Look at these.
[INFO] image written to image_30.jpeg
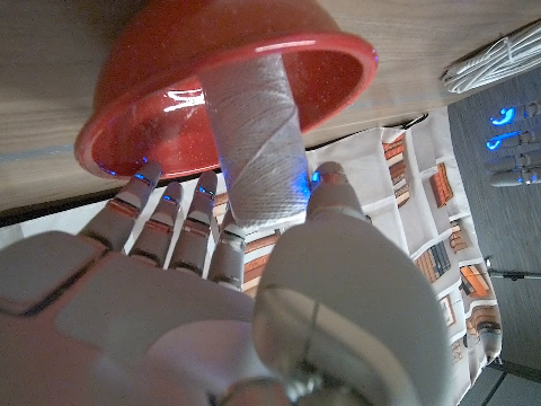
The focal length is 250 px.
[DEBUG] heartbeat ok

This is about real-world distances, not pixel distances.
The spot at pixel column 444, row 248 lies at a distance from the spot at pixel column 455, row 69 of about 685 millimetres.
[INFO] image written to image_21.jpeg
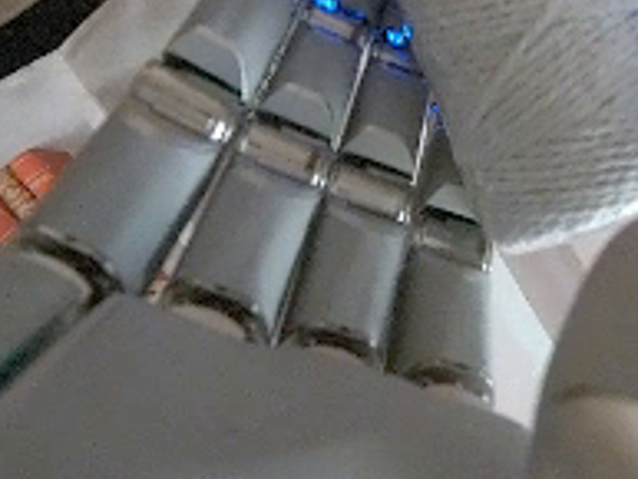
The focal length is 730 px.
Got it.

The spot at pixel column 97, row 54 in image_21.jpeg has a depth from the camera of 487 millimetres.
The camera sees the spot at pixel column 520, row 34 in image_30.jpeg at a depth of 342 millimetres.
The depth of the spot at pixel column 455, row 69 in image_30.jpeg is 385 millimetres.
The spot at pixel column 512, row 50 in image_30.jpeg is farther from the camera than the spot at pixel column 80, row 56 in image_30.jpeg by 232 millimetres.
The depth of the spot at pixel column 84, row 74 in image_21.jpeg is 493 millimetres.
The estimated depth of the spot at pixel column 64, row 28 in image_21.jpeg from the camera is 506 millimetres.
